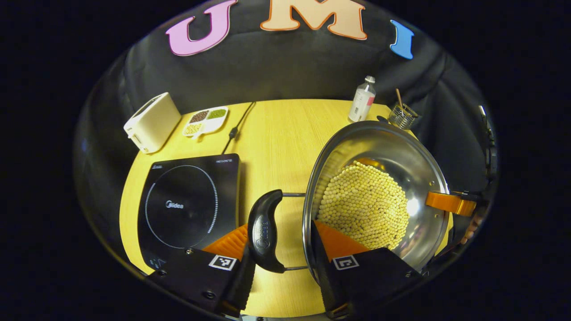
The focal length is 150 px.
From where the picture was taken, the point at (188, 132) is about 15 inches away.
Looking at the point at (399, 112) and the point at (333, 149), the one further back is the point at (399, 112).
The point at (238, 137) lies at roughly 15 inches from the camera.
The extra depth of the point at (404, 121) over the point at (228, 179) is 4 inches.
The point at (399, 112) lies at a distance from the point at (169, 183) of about 28 inches.
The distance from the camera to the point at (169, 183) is 9 inches.
